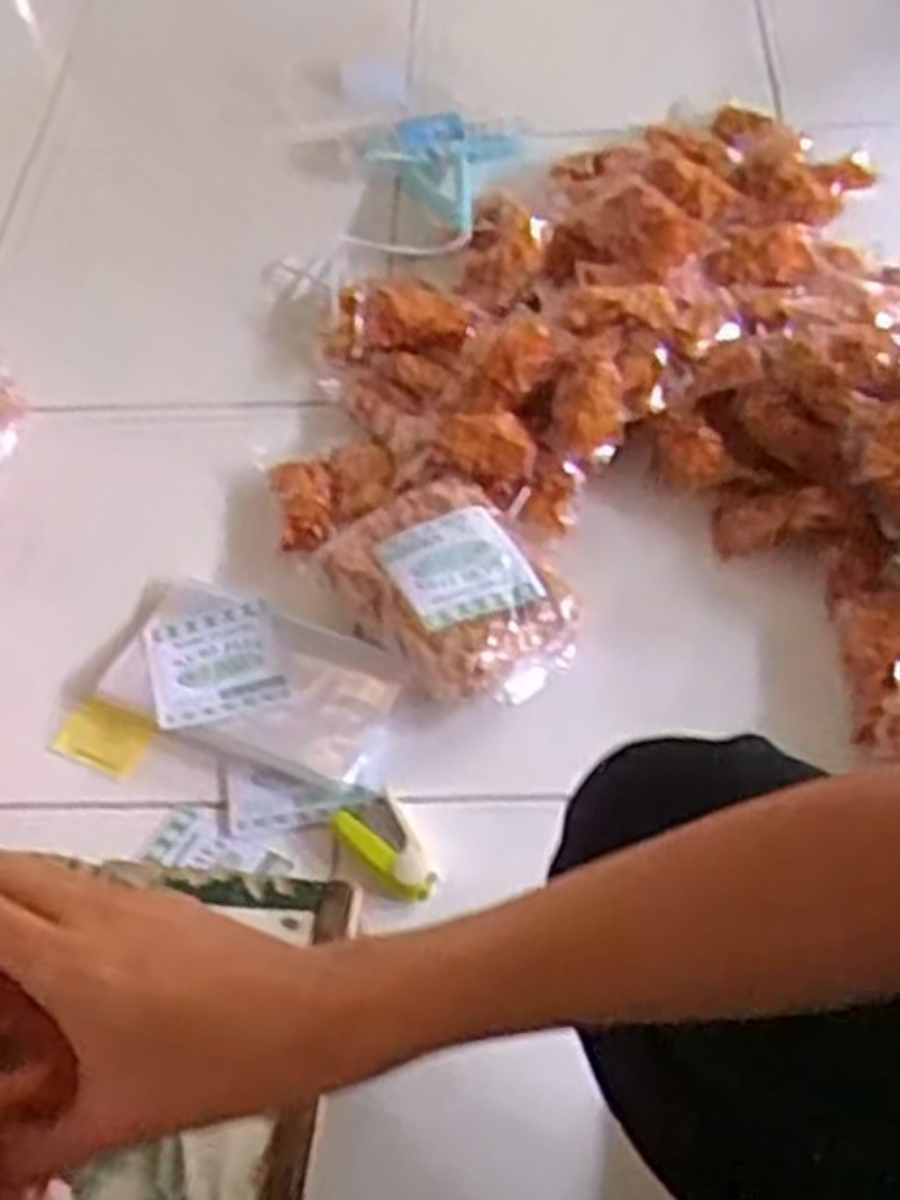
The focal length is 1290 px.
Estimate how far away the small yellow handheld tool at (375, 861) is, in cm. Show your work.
Edges: (332, 815), (427, 898)
True span across the view ≈ 8.3 cm
Apparent span = sqrt((427 - 332)^2 + (898 - 815)^2) = 126 px
Distance from the camera = focal length * true span / apparent span = 1290 * 8.3 / 126 = 85.0 cm
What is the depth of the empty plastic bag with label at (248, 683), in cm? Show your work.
Edges: (121, 638), (391, 734)
True span across the view ≈ 20.9 cm
Apparent span = sqrt((391 - 121)^2 + (734 - 638)^2) = 287 px
Distance from the camera = focal length * true span / apparent span = 1290 * 20.9 / 287 = 93.9 cm
